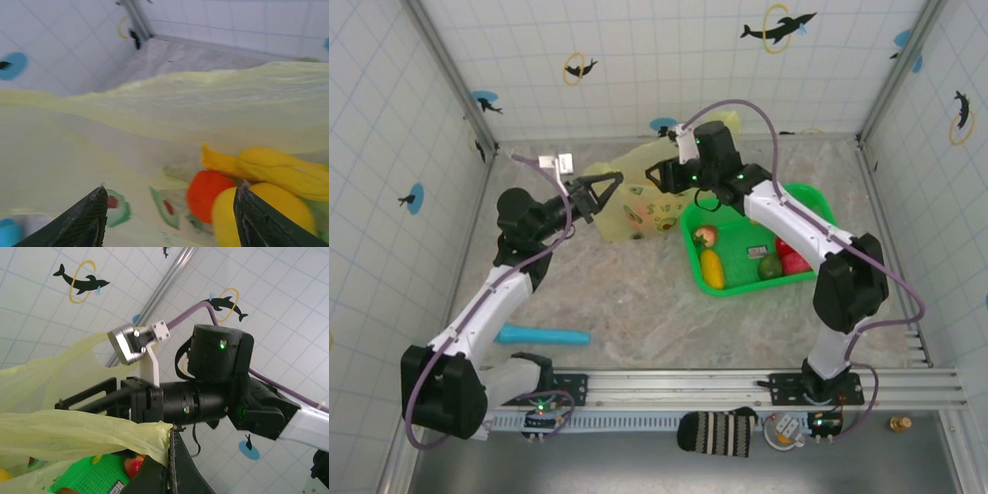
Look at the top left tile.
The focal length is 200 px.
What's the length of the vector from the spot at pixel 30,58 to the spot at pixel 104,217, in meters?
0.571 meters

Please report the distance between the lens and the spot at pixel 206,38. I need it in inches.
22.1 inches

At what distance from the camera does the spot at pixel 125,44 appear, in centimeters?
68.7 centimeters

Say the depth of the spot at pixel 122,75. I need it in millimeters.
620 millimeters

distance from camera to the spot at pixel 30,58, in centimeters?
51.2 centimeters

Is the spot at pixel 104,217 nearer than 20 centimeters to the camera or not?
Yes

